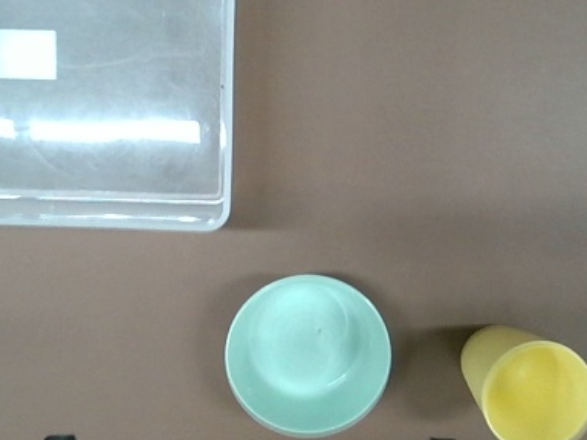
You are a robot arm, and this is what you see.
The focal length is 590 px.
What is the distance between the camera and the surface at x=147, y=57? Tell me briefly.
Estimated at 0.440 m.
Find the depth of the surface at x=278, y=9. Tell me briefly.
Roughly 0.439 m from the viewpoint.
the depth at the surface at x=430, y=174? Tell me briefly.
Somewhere near 0.450 m.
